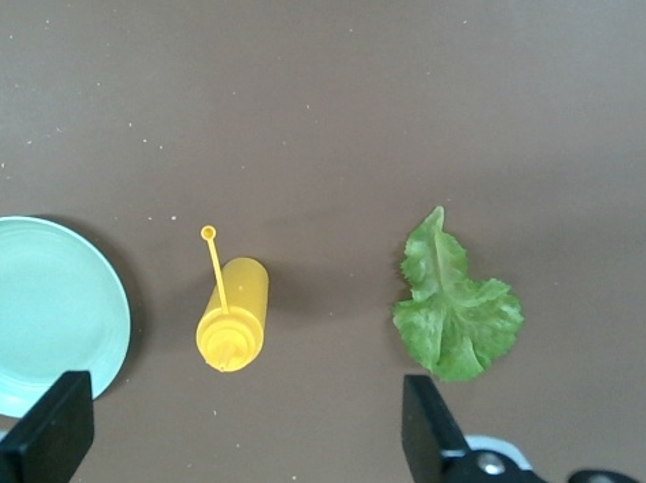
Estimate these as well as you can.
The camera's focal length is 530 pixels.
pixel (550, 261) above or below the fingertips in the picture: Above.
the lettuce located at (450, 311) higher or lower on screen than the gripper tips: Higher.
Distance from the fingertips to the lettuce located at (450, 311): 37.8 cm.
